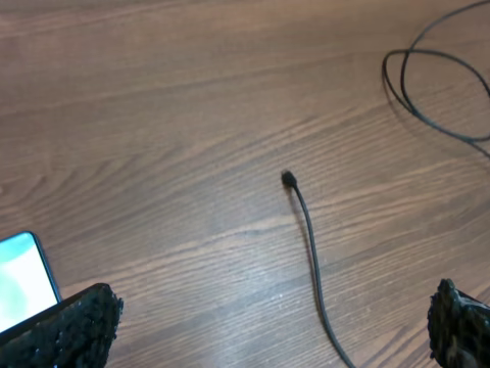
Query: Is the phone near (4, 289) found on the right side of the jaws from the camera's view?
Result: No
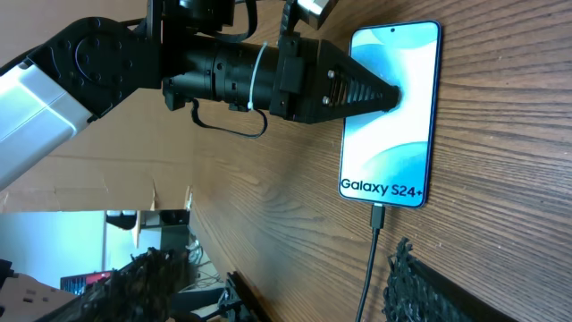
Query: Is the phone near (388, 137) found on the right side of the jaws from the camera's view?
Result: Yes
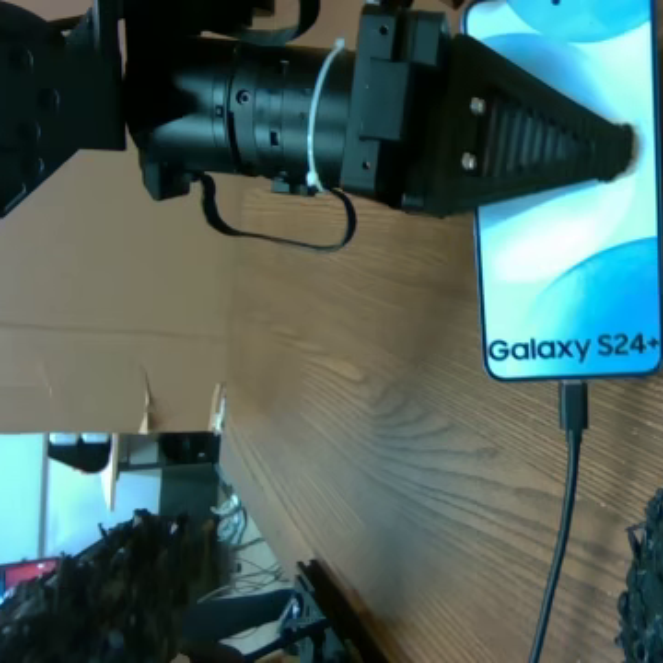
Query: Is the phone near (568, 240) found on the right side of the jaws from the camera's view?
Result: Yes
